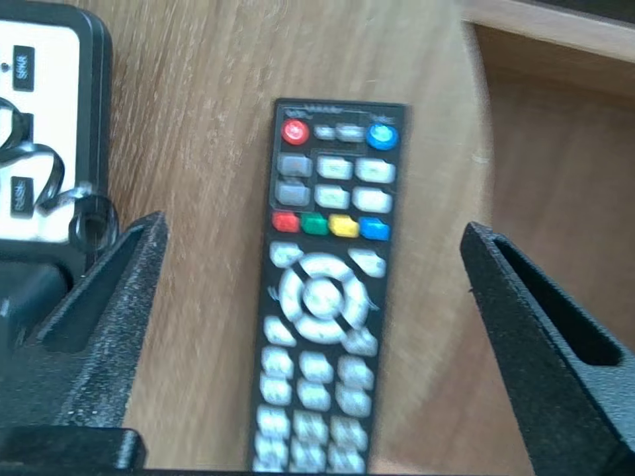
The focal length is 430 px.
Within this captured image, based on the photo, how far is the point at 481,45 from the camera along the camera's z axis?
0.222 m

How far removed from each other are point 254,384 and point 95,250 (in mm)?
83

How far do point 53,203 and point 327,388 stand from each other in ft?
0.419

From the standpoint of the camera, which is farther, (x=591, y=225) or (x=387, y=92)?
(x=591, y=225)

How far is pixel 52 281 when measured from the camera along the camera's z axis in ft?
0.516

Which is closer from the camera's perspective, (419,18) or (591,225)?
(419,18)

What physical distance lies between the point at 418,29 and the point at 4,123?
16.2 centimetres

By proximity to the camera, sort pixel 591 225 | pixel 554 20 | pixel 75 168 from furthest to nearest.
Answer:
pixel 591 225
pixel 554 20
pixel 75 168

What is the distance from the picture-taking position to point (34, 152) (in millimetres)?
151

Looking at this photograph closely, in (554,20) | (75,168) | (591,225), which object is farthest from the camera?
(591,225)

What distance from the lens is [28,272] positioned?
155 mm

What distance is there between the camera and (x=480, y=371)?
0.915ft

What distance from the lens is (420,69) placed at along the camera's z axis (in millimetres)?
176

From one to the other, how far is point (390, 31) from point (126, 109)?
117 mm

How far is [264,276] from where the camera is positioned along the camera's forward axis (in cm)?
16.9

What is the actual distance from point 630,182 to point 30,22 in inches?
12.18

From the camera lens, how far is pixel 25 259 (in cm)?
15.8

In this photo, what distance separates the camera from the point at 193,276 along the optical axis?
189mm

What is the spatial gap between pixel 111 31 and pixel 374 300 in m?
0.161

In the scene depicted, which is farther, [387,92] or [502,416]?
[502,416]

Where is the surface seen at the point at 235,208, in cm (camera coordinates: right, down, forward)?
(-3.6, -1.3, 18.5)

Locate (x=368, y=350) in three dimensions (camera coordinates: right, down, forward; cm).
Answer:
(1.9, 4.4, 17.0)

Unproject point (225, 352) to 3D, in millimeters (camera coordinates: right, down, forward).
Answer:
(-42, 52, 191)
